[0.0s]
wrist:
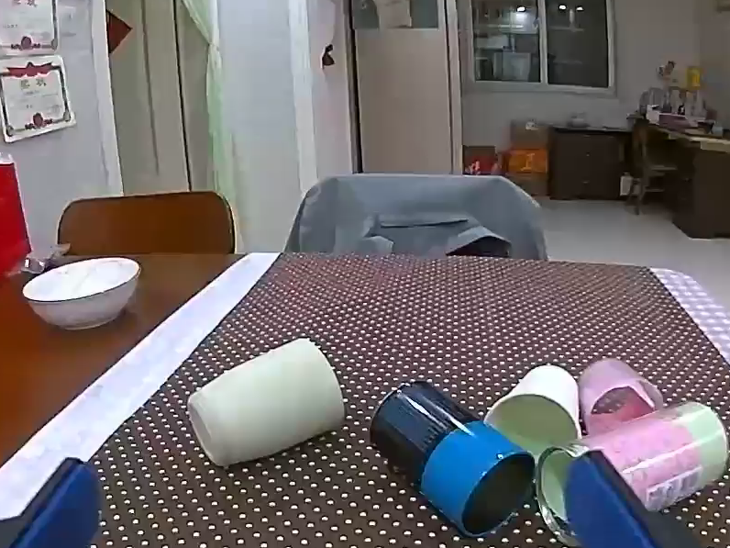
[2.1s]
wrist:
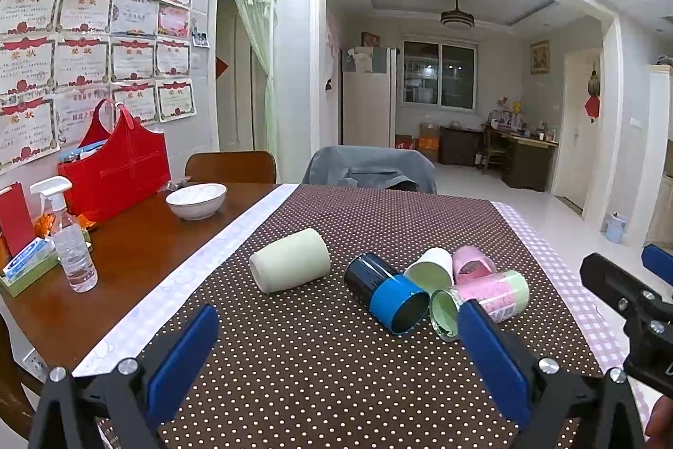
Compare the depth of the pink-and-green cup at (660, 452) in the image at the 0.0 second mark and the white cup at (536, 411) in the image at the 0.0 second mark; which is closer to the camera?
pink-and-green cup
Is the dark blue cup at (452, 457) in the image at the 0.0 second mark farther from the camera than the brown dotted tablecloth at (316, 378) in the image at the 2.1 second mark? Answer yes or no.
yes
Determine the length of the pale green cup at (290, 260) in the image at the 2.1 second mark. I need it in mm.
114
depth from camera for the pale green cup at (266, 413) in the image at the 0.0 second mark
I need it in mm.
405
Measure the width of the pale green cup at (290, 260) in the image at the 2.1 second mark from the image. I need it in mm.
73
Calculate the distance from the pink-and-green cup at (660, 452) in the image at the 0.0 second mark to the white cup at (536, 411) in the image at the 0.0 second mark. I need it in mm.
94
